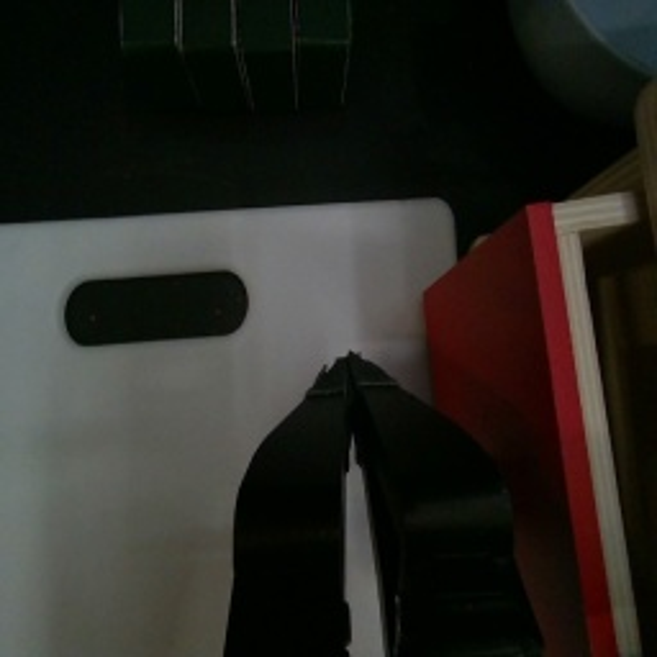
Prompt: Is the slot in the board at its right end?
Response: No, it's left of the board's right corner.

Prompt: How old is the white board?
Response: The photo can't show how old it is.

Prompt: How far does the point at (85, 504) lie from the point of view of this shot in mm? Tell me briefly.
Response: It's 171 mm away.

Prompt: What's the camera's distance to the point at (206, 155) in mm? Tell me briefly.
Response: 193 mm, roughly.

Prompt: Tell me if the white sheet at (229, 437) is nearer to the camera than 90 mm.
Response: No.

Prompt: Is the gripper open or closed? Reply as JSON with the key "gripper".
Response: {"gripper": "closed"}

